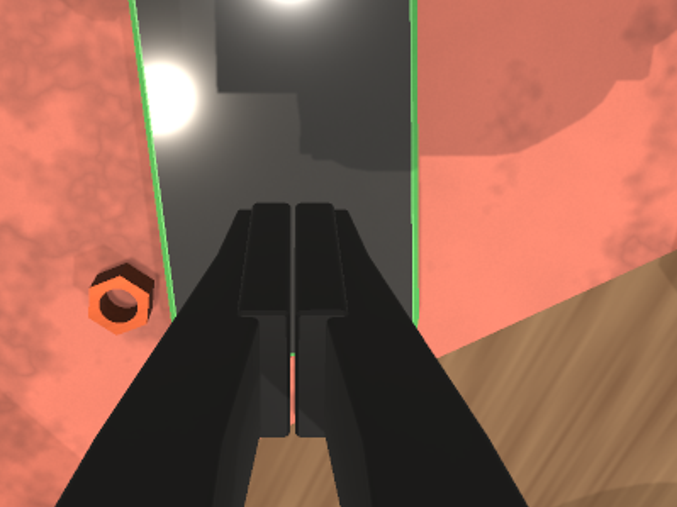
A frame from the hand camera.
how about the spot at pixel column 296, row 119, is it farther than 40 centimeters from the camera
No.
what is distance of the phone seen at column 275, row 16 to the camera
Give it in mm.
163 millimeters.
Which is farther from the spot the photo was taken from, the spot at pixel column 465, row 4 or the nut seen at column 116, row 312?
The nut seen at column 116, row 312.
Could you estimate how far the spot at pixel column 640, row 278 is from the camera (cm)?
21.1 centimeters.
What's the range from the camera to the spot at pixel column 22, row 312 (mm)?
201 millimeters.
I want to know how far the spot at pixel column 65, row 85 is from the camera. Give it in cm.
17.4 centimeters.
